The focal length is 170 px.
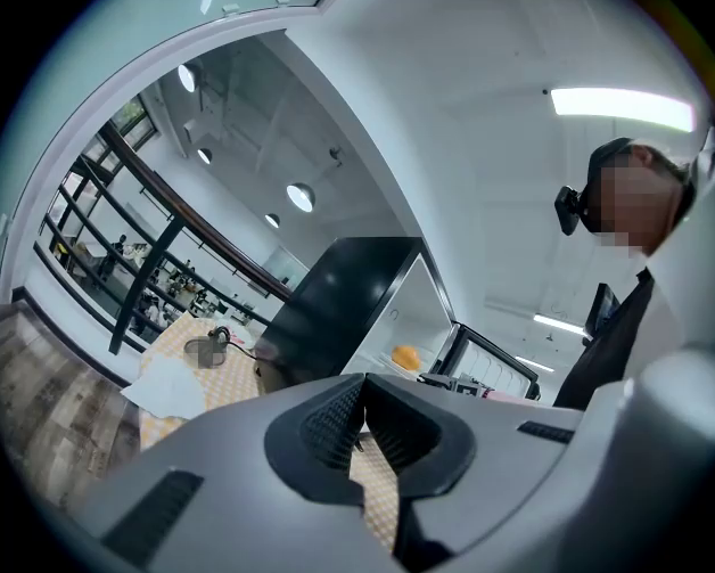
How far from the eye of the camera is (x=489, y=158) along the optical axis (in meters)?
1.604

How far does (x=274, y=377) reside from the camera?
1.141 ft

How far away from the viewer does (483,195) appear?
207.0 cm

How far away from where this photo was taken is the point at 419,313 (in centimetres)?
60.8

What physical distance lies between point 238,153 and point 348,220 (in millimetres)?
3259

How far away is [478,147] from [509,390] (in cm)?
264.9

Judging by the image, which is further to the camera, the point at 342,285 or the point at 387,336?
the point at 387,336

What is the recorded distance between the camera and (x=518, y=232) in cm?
209.7

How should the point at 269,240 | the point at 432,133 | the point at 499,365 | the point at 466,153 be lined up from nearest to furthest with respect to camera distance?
1. the point at 499,365
2. the point at 432,133
3. the point at 466,153
4. the point at 269,240

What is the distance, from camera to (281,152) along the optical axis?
2.867 metres

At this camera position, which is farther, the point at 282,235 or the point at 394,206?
the point at 282,235

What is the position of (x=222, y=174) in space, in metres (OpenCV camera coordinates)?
(-3.345, -2.763, 3.200)

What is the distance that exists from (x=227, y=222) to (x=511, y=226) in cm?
621.6

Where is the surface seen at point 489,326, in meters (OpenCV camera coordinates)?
(4.040, 1.227, 4.449)

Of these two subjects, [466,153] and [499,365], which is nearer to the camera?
[499,365]

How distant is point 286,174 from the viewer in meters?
3.355

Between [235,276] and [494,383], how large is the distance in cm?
639.4

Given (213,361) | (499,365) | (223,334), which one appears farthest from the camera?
(499,365)

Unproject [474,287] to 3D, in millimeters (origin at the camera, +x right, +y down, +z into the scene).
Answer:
(2306, 19, 3015)

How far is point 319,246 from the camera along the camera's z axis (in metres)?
4.974

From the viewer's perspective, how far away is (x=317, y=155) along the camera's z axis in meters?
2.669

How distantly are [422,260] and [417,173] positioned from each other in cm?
151.5

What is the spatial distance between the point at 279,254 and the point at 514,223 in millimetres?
5633
